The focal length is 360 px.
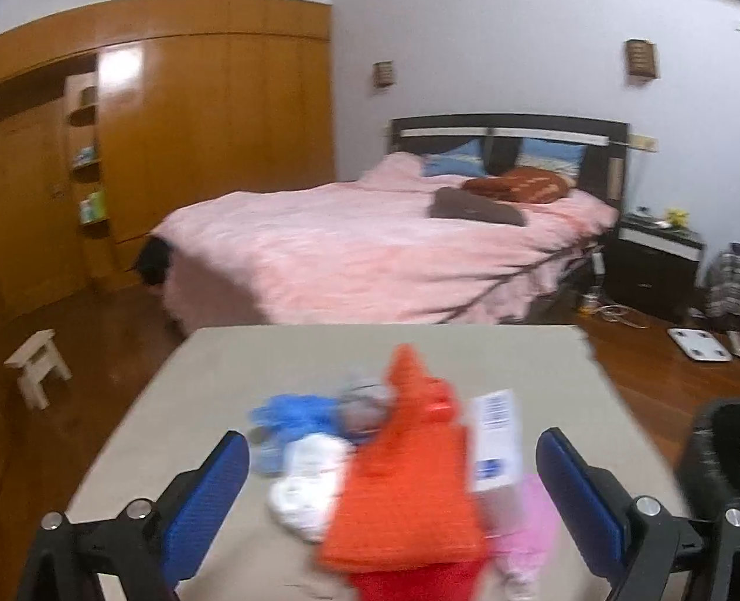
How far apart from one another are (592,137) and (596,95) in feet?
0.974

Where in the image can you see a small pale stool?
[38, 367]

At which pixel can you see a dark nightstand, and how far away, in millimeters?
(655, 264), 1404 millimeters

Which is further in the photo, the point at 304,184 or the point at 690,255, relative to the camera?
the point at 304,184

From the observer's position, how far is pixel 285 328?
516 millimetres

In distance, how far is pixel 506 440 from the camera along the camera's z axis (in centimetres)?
21.5

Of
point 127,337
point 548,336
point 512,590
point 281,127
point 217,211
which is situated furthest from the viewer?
point 281,127

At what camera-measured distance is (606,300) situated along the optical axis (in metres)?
1.658

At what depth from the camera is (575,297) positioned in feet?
4.950

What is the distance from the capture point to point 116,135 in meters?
2.080

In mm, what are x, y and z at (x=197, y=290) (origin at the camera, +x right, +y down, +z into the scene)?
(-580, -41, 1112)

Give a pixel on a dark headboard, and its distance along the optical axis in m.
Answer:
(509, 126), 2.113 m

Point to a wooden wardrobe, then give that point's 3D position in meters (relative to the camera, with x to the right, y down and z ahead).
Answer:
[187,135], at (-1.533, -1.397, 2.498)

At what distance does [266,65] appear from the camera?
8.974 ft

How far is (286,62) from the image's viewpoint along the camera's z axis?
285.0cm

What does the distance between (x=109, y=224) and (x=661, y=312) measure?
12.364ft

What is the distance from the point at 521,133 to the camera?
205.3cm

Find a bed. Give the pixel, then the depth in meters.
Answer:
[392, 246], 0.800 meters

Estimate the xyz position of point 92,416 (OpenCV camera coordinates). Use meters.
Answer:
(-1.147, 0.440, 1.088)

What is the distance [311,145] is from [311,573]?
3666 millimetres

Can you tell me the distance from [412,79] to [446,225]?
2.304m

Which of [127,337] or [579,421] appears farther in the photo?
[127,337]
